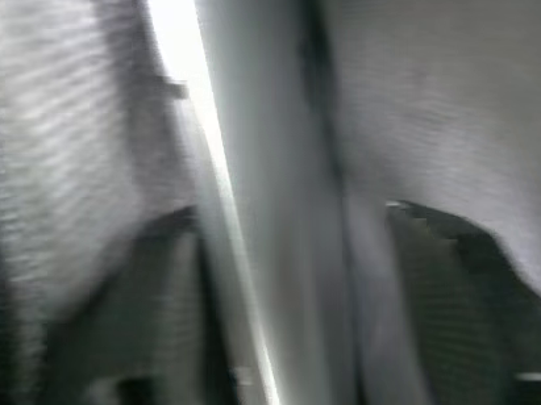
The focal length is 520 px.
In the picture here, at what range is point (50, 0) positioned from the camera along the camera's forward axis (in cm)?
6.7

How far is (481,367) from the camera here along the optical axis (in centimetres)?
6.8

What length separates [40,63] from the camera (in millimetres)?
66

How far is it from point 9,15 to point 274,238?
60 mm

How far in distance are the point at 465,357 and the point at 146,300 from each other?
0.04 meters

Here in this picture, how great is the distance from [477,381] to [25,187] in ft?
0.21

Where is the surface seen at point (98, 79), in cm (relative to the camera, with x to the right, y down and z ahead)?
(-2.6, -1.9, 7.6)

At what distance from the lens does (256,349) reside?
0.09 metres

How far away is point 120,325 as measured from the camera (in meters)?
0.07

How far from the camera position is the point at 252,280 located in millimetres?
90

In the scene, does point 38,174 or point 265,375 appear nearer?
point 38,174

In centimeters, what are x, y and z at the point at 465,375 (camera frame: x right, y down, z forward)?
(2.6, 2.3, 7.1)

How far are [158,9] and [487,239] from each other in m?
0.06

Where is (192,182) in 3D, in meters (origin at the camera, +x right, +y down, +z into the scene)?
(-0.014, -0.004, 0.091)

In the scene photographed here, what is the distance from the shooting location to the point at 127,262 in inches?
3.11

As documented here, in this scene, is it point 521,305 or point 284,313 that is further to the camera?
point 284,313

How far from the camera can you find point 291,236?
0.11m

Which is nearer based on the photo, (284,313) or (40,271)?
(40,271)

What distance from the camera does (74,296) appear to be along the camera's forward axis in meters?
0.07

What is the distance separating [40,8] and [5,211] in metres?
0.03
